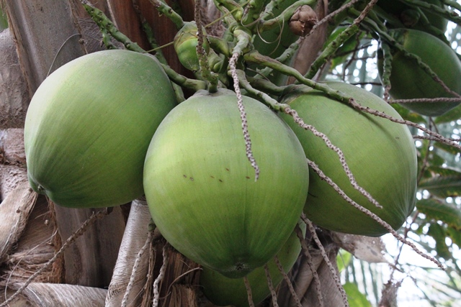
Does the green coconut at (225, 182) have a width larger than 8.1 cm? yes
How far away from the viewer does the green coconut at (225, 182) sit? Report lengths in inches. I'd estimate 37.5 in.
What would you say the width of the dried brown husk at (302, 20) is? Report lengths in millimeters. Close to 44 mm.
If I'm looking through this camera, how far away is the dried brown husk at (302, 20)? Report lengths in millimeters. Depth: 1153 mm.
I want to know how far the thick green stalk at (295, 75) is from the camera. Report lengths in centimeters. Looks like 111.7 cm.
